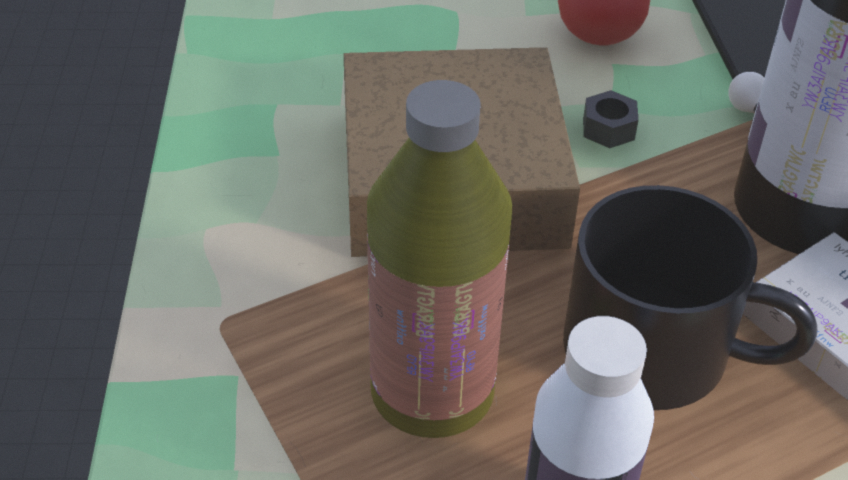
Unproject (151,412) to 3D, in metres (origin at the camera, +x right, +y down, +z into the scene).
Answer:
(-0.137, 0.087, 0.613)

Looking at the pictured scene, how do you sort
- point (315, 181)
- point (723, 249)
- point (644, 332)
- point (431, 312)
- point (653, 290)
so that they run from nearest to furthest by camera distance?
1. point (431, 312)
2. point (644, 332)
3. point (723, 249)
4. point (653, 290)
5. point (315, 181)

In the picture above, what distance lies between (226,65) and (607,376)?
0.437 m

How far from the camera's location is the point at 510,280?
26.73 inches

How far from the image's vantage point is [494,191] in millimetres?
517

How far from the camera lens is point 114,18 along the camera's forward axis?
2336 mm

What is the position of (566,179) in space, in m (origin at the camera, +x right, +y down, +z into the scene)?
(0.078, -0.033, 0.666)

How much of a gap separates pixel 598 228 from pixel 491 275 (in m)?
0.112

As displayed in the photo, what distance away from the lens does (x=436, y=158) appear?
0.497 m

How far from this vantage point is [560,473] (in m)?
0.499

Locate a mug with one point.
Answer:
(677, 270)

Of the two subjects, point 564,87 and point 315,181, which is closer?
point 315,181

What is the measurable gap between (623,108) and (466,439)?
0.266 m

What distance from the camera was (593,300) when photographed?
1.932ft

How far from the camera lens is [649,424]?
493 millimetres

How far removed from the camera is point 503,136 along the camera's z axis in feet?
2.264

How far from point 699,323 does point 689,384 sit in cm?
4.8

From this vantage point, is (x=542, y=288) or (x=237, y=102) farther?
(x=237, y=102)

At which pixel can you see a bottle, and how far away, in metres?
(593, 408), 0.475 metres
